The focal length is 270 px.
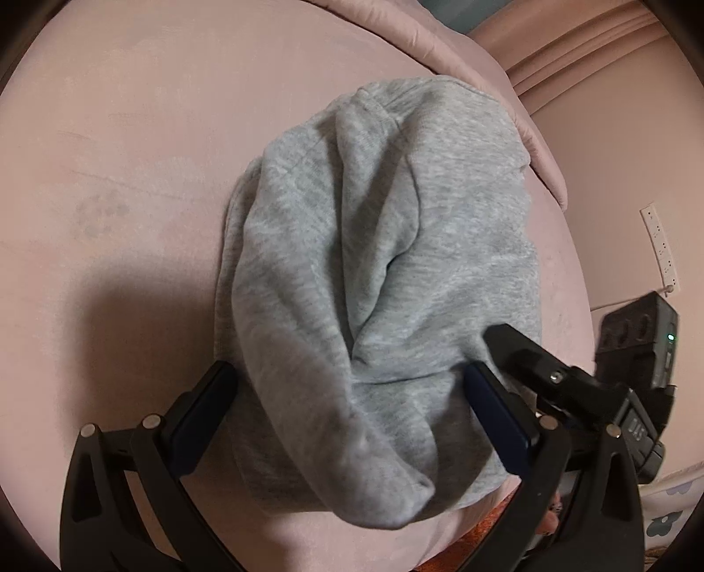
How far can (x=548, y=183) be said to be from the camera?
0.662m

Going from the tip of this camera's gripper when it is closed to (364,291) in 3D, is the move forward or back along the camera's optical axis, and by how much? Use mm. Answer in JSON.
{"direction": "back", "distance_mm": 36}

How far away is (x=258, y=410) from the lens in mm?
94

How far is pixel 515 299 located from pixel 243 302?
12.1cm

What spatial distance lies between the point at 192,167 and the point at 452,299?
14.2 centimetres

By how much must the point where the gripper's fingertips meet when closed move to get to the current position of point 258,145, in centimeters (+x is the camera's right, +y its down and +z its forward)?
(-5.7, -12.0, 0.9)

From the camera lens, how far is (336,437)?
6.8cm

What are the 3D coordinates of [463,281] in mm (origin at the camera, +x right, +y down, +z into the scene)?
(45, -3, 104)

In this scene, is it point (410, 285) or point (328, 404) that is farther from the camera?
point (410, 285)

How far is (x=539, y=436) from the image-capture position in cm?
5.5

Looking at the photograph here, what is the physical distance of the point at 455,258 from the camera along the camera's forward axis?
0.334 ft

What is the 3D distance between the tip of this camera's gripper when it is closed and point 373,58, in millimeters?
399

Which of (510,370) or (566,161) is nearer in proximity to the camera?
(510,370)

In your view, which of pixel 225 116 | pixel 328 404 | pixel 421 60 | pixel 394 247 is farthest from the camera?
pixel 421 60

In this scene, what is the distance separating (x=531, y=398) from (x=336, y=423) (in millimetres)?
94

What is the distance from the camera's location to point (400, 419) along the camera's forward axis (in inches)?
3.43

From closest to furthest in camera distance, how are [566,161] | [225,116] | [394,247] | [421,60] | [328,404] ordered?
[328,404]
[394,247]
[225,116]
[421,60]
[566,161]

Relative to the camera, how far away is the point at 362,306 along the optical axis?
95mm

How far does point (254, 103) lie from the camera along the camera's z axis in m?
0.147

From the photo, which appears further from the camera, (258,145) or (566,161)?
(566,161)

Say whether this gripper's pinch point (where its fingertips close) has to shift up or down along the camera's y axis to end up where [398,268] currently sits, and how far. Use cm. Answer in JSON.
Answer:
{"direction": "up", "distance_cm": 4.2}

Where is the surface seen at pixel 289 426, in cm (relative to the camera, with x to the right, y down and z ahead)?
(-2.0, 4.3, 7.5)

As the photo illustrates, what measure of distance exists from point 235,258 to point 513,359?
13.0 centimetres

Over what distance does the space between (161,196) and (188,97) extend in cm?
8.4

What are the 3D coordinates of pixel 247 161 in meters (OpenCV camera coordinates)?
(-0.060, -0.072, 0.133)

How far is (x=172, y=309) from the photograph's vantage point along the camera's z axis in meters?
0.094

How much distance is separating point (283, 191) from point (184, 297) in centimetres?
6.1
